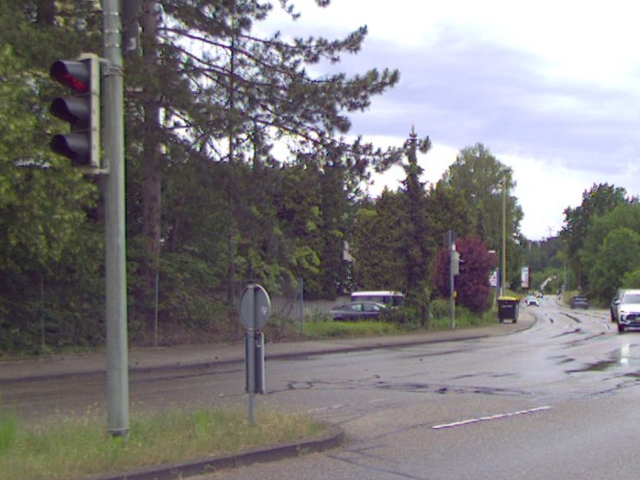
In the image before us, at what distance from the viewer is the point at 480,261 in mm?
39516

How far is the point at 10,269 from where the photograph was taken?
17.2 meters

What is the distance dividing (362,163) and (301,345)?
232 inches

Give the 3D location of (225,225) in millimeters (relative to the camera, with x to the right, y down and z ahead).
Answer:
(-2502, -354, 23878)

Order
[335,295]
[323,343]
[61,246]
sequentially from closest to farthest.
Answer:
[61,246], [323,343], [335,295]

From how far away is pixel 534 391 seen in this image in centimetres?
1314

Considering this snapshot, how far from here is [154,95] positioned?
19319 mm

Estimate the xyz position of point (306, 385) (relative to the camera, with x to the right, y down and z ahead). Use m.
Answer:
(-0.21, 2.32, 14.81)

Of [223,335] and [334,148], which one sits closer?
[334,148]

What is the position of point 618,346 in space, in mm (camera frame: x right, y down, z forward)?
(12240, 4220, 36137)

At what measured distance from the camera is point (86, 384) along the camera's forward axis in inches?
623

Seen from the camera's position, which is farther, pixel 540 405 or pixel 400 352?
pixel 400 352

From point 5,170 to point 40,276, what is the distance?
8.36ft

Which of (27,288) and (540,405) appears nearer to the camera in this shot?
(540,405)

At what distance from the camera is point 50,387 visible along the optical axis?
15389 millimetres

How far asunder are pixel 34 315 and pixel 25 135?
145 inches

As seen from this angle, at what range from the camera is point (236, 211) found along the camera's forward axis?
22812 mm

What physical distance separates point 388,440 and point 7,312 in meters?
12.0

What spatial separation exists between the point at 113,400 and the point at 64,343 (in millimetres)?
12180

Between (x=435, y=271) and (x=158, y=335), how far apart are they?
67.8 ft

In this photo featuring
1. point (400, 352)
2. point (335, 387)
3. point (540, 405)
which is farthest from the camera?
point (400, 352)

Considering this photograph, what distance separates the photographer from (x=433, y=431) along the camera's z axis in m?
9.12

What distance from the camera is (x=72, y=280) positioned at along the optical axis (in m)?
18.9
